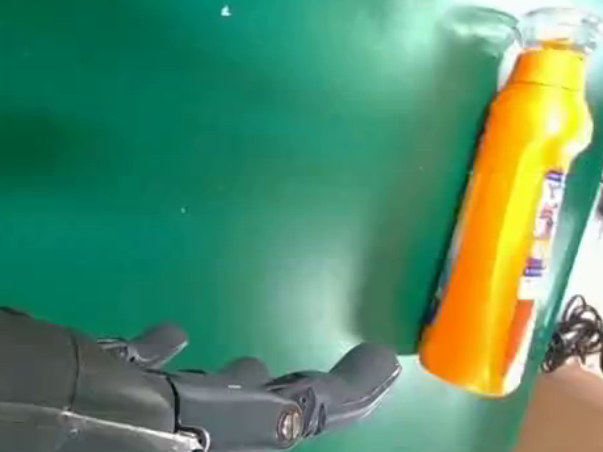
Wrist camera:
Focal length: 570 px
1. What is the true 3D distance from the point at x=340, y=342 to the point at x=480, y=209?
153 mm.
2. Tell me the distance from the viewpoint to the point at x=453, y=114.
441 mm.
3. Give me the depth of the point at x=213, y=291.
296 mm.
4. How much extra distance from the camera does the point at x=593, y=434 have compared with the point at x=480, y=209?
338 mm.
